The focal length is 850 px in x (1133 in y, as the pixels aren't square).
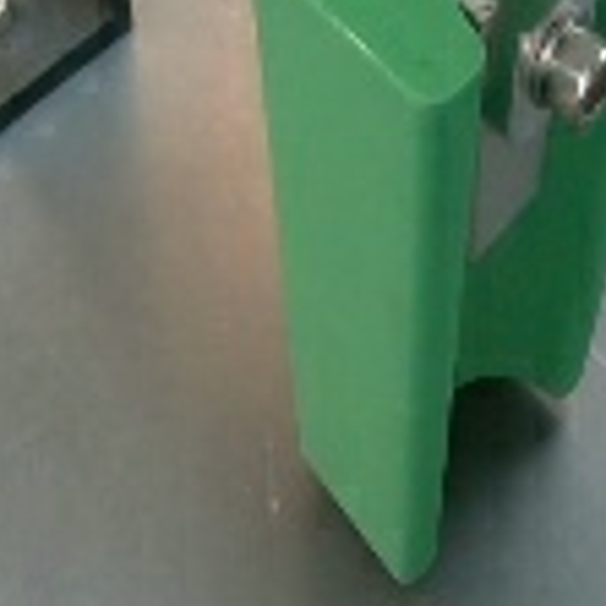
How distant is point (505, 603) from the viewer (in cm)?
17.9

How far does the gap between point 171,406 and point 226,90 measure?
0.260 feet

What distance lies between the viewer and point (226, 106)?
0.25 m

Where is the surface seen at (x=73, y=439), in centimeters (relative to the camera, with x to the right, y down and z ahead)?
(-5.2, 2.4, 20.2)

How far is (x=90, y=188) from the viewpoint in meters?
0.24

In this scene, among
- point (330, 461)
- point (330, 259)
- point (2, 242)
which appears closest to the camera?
point (330, 259)

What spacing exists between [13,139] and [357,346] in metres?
0.14

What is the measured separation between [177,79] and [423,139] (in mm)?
157

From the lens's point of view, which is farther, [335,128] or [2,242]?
[2,242]

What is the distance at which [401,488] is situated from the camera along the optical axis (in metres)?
0.16

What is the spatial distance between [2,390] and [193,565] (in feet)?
0.19

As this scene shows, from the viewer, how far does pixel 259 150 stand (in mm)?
239

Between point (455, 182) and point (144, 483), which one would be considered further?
point (144, 483)

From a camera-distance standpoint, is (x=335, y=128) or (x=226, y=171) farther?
(x=226, y=171)

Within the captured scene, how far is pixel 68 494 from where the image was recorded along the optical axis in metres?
0.20

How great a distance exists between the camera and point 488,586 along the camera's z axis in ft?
0.59

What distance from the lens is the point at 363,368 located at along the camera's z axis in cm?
15.0

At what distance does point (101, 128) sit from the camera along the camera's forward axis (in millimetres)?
245

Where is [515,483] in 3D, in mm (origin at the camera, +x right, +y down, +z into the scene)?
(49, 31, 191)

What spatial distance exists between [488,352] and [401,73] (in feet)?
0.32

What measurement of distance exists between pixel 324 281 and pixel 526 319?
6.4 centimetres

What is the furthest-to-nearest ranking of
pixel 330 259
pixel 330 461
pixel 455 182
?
pixel 330 461 > pixel 330 259 > pixel 455 182

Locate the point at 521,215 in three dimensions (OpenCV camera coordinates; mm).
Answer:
(45, -14, 173)
